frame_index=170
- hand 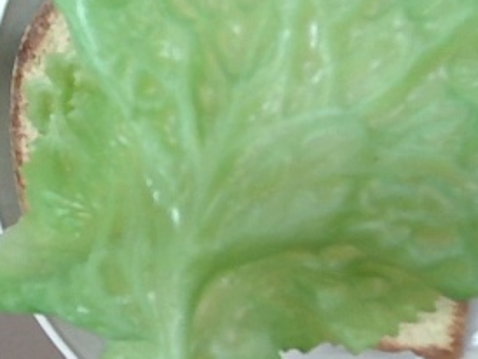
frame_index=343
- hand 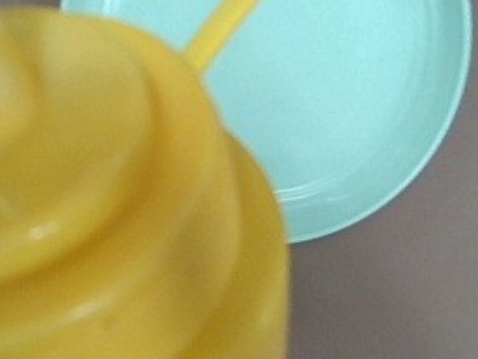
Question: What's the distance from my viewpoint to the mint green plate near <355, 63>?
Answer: 0.359 m or so.

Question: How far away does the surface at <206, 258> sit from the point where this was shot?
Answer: I'd say 0.066 m.

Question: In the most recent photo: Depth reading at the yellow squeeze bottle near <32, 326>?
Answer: 0.056 m or so.

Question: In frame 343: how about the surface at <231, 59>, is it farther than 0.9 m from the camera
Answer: Nope.

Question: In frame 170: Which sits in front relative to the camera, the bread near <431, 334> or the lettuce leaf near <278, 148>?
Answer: That's the lettuce leaf.

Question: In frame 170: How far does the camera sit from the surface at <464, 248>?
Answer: Somewhere near 0.118 m.

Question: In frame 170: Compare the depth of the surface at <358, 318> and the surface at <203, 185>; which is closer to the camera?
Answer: The closer one is the surface at <203, 185>.

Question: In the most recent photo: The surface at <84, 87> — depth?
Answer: Its depth is about 0.065 m.

